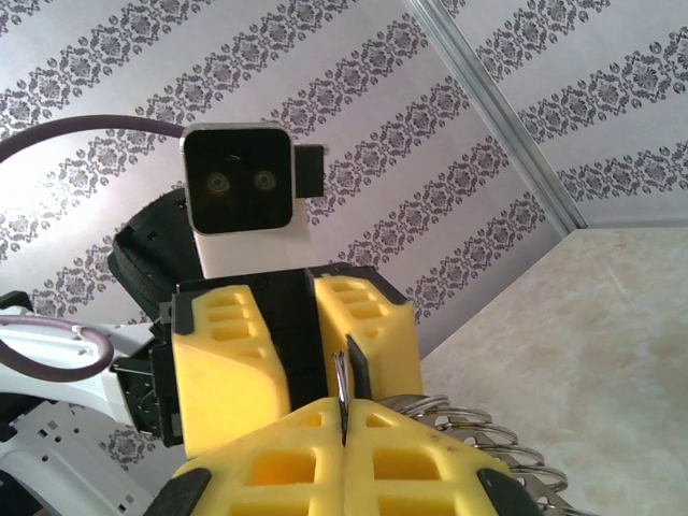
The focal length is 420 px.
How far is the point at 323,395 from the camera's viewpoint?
179mm

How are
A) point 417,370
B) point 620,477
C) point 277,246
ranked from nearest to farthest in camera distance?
point 417,370, point 277,246, point 620,477

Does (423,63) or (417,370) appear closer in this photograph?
(417,370)

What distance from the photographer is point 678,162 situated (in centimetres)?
56.3

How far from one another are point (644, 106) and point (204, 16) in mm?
686

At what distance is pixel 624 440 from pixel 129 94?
819 mm

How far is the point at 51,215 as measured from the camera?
2.280 ft

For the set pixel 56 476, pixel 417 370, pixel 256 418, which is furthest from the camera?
pixel 56 476

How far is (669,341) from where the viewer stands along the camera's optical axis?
429 mm

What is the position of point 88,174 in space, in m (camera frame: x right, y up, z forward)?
(-0.427, 0.147, 0.700)

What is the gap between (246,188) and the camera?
0.174m

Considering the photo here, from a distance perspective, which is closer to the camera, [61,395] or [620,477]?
[61,395]

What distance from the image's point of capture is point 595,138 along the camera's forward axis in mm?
657

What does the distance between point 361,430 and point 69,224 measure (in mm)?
783

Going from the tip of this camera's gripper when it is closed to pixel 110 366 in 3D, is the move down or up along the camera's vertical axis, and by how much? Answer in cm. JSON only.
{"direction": "down", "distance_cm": 3.6}

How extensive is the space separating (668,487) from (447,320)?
0.503 meters

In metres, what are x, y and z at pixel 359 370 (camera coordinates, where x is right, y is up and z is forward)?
(0.004, -0.028, 0.109)

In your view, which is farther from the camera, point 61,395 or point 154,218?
point 61,395

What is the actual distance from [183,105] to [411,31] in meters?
0.429

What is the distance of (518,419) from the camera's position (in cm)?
47.7

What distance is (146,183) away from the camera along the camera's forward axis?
71.5 centimetres

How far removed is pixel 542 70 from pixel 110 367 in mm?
703

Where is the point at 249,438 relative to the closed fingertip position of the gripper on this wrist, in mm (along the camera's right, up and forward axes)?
(-17, 5, -20)

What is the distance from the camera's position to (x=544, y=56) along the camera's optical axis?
2.088ft

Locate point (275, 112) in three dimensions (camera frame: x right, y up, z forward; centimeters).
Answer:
(-12.0, 26.4, 74.1)

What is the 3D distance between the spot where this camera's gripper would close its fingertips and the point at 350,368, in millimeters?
21

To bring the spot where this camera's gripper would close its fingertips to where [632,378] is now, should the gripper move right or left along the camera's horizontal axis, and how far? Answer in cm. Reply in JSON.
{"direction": "right", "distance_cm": 29.0}
